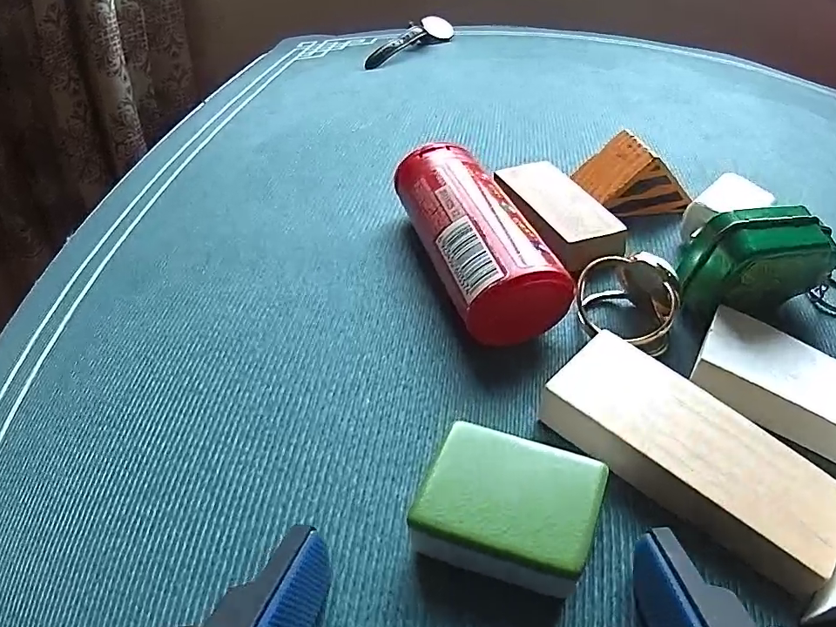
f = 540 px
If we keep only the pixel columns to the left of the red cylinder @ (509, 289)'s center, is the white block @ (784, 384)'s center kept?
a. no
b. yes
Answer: a.
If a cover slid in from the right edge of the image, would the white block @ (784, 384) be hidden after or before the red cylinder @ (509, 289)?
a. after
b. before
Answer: b.
